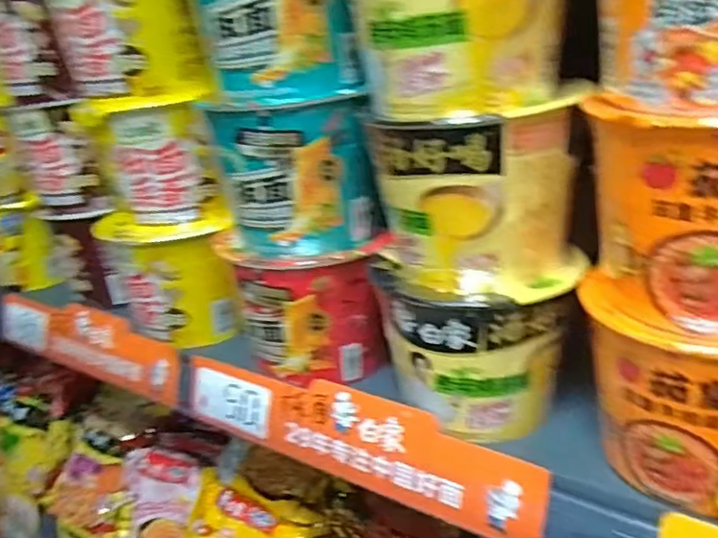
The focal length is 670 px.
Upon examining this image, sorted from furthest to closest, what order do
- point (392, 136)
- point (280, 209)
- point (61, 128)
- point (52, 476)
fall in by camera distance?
1. point (52, 476)
2. point (61, 128)
3. point (280, 209)
4. point (392, 136)

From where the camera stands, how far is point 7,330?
741 mm

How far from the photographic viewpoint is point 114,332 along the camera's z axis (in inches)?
24.74

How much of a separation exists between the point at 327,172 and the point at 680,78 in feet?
0.72

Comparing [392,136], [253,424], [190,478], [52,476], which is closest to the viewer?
[392,136]

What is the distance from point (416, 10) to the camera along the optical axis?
0.33m

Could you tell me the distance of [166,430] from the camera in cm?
90.8

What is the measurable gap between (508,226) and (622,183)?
0.07m

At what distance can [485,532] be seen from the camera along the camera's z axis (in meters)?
0.41

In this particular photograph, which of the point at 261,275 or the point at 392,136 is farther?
the point at 261,275

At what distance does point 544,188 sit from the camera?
0.37 metres

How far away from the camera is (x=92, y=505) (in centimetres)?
87.9

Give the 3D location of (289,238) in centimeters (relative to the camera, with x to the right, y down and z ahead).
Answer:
(-4.9, -2.1, 46.8)

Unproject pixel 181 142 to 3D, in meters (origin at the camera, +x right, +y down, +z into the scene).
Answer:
(-0.144, -0.102, 0.532)

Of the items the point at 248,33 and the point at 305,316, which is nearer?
the point at 248,33

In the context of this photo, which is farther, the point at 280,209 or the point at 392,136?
the point at 280,209

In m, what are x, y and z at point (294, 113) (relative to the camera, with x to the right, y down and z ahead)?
(-0.041, -0.098, 0.423)

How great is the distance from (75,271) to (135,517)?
13.56 inches

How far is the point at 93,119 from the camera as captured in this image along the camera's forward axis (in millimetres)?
522

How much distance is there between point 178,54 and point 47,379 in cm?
72.2

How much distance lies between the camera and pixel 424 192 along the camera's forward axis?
1.241 feet

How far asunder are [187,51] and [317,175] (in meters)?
0.17
